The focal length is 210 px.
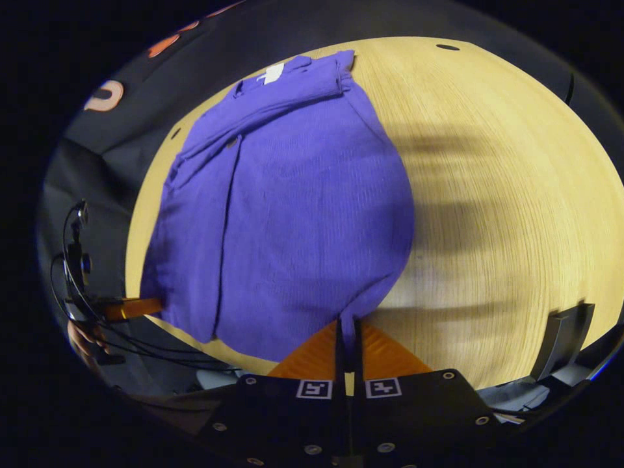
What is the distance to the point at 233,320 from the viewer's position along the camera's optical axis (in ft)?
0.55

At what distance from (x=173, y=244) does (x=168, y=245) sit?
0.062 ft

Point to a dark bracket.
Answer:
[564,341]

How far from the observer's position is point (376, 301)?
0.413 ft

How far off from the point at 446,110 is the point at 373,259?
0.20 metres

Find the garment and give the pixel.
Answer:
(288,214)

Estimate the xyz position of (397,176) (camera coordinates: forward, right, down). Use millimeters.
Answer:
(144, 64, -51)

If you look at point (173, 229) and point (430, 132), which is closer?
point (430, 132)

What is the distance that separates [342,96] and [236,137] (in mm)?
151

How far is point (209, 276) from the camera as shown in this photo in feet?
0.63

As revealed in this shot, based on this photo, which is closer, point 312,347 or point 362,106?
point 312,347

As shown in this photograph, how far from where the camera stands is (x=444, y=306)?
112 mm

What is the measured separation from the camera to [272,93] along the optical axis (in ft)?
0.80

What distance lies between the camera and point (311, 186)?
0.17 meters

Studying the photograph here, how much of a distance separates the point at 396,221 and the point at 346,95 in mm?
191

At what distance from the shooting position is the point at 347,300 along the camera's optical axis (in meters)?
0.13

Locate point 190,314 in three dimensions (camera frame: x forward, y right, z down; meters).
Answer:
(0.197, -0.147, 0.103)

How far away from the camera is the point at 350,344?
0.11 meters

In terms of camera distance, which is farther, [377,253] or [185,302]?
[185,302]
